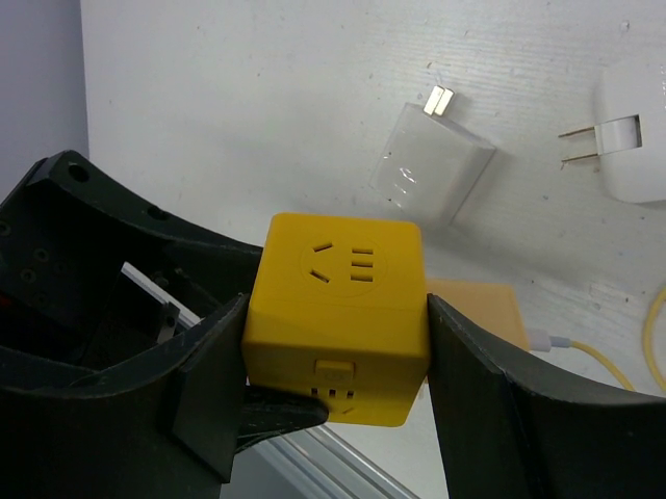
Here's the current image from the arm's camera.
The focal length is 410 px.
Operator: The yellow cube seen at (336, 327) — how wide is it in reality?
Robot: 2.2 inches
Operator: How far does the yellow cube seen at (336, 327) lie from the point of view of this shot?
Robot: 4.9 inches
